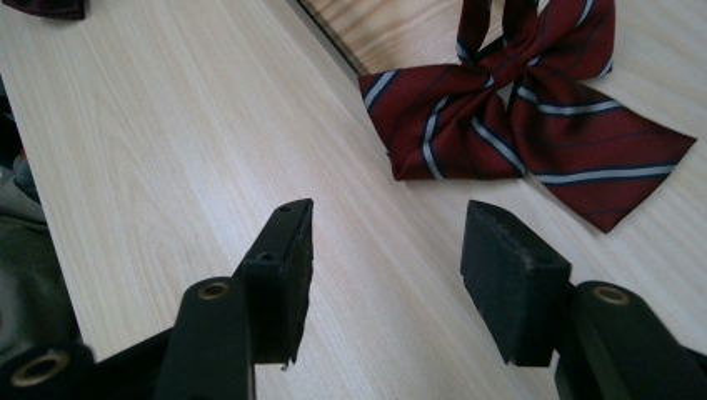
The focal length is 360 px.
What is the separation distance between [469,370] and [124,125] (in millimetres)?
272

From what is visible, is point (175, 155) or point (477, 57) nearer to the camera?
point (477, 57)

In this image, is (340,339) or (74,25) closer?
(340,339)

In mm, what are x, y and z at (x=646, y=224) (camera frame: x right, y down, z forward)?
(143, 12, 175)

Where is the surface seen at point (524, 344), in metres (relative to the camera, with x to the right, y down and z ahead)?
(0.035, 0.029, 0.073)

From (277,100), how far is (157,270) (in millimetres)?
131

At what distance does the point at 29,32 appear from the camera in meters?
0.306

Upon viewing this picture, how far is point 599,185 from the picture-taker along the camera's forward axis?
176mm

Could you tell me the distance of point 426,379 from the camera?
17.9cm

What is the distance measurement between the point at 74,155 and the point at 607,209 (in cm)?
34.0

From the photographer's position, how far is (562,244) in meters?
0.181

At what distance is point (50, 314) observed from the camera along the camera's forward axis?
29.2 centimetres

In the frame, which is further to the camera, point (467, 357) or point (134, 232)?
point (134, 232)

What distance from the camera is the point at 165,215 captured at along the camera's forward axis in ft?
0.764

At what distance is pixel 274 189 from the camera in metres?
0.221

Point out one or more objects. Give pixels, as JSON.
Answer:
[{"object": "striped bow tie", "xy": [534, 117]}]

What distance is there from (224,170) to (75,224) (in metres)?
0.114

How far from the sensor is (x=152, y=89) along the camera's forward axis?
10.26 inches
